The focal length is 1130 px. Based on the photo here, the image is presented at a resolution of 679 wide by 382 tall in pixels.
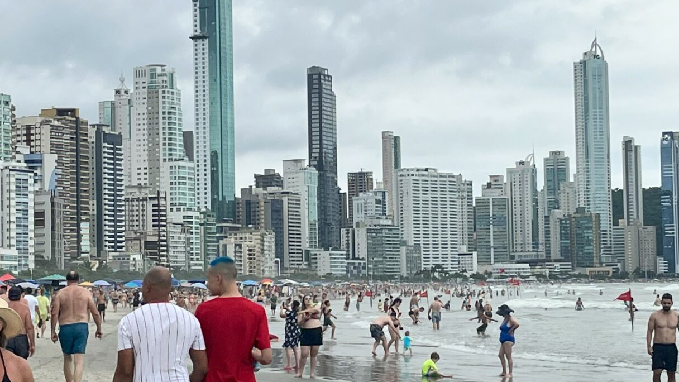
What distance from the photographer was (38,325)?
28561mm

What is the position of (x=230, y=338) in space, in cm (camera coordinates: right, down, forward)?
(-62, 84, 641)

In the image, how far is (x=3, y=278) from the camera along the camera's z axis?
7110 centimetres

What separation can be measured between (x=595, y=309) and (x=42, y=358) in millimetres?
51596

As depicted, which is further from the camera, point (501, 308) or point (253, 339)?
point (501, 308)

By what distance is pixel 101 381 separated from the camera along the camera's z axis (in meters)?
19.4

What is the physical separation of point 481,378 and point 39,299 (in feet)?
43.7

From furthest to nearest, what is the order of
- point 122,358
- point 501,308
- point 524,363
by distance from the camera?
point 524,363, point 501,308, point 122,358

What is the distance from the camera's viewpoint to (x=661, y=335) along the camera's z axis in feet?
49.7

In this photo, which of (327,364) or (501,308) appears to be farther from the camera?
(327,364)

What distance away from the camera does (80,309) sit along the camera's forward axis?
13947mm

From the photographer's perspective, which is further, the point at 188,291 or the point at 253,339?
the point at 188,291

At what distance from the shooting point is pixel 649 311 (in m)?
68.7

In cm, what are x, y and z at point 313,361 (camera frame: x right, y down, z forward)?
(-49, 327, 2157)

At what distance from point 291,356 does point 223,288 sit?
55.2 feet

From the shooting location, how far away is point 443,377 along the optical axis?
21.4 meters

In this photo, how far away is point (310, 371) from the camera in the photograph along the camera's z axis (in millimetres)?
22130

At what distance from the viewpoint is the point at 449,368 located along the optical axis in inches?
936

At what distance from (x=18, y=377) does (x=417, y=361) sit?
879 inches

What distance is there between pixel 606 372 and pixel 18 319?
19218 mm

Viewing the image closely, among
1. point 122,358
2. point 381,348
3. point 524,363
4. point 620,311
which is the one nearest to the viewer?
point 122,358

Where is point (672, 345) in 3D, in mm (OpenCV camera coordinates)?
(4529, 2107, 15180)

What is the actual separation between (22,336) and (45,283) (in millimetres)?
48359
